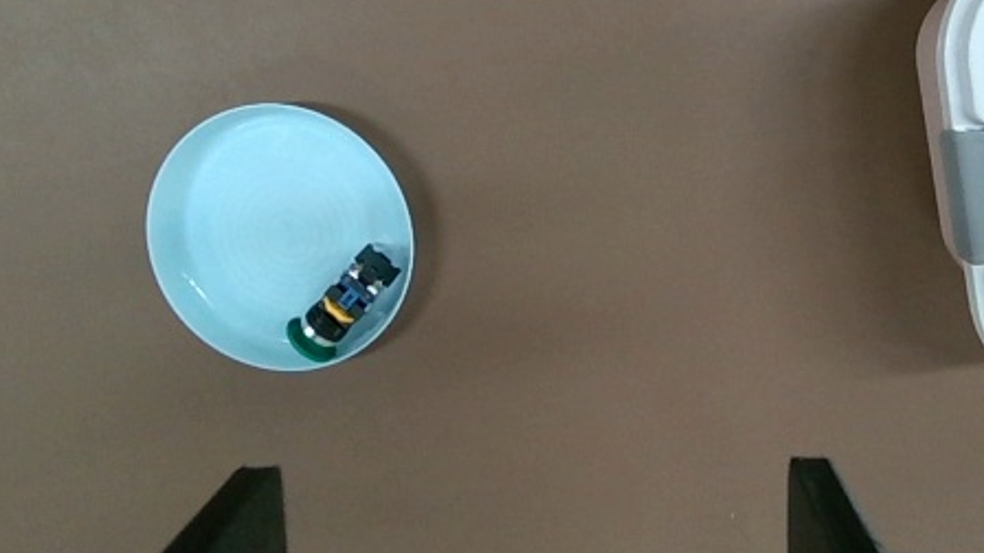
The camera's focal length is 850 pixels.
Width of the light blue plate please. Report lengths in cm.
approximately 18.5 centimeters
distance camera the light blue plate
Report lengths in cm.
approximately 58.3 centimeters
